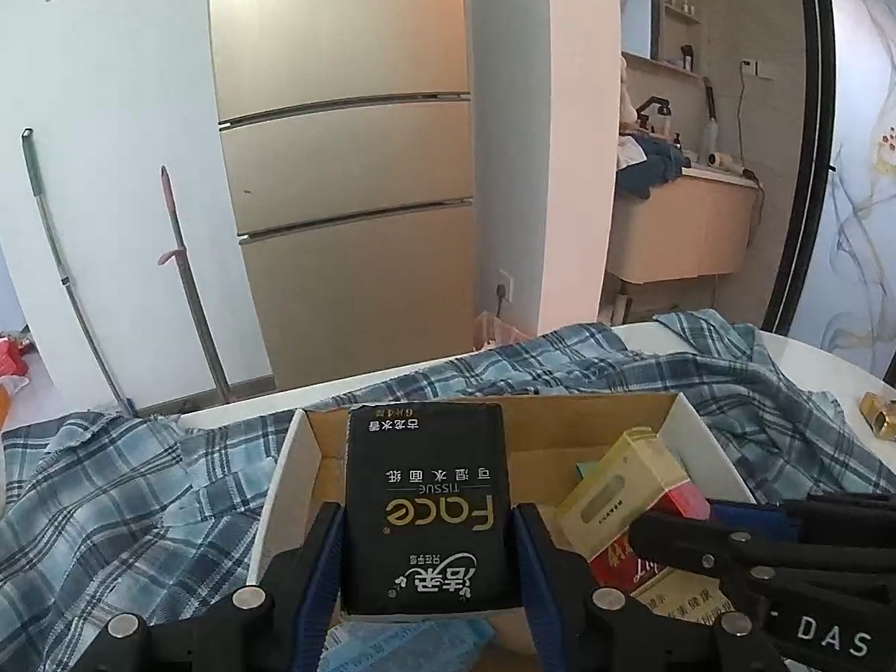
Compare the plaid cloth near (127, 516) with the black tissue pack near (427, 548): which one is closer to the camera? black tissue pack
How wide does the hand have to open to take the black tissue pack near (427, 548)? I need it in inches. 1.7
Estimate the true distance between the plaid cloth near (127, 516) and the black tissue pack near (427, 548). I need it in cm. 21.8
